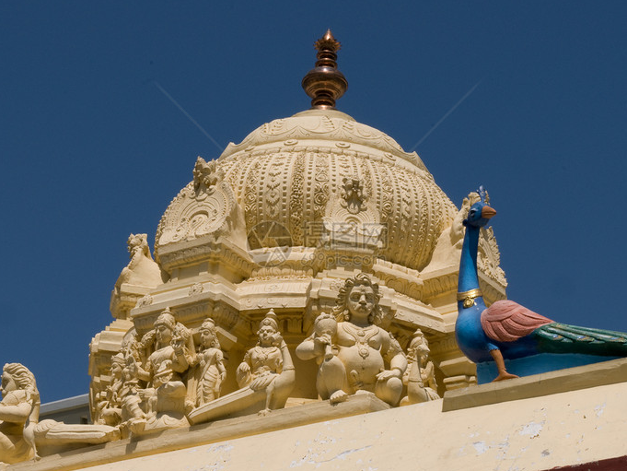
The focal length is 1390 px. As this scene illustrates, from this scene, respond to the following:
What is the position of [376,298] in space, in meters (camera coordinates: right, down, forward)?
(0.84, 0.84, 18.70)

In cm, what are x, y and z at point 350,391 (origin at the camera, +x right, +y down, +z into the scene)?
(46, 196, 1752)

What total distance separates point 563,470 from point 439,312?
11151 millimetres

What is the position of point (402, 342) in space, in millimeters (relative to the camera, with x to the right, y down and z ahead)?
(1482, 1773, 23063)

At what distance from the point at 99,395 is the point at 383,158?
22.3 feet

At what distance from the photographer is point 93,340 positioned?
82.0 ft

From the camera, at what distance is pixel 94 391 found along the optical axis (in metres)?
24.8

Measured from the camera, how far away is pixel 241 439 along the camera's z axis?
16752 millimetres

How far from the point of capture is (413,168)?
26378 mm

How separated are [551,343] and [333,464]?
285 cm

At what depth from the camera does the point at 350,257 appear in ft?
74.1

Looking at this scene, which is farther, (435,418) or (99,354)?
(99,354)

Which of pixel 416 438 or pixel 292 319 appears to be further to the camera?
pixel 292 319

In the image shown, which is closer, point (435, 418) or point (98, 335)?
point (435, 418)

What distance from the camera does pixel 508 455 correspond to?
45.5 feet

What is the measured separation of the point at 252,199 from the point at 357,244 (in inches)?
115

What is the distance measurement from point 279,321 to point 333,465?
7.83 meters

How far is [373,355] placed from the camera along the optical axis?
17.7 metres

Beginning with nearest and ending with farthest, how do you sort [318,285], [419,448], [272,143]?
[419,448], [318,285], [272,143]

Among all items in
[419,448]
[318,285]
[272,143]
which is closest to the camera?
[419,448]

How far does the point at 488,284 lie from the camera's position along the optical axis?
24486mm

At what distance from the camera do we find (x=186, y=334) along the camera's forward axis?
65.1 feet

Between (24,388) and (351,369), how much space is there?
5375 millimetres
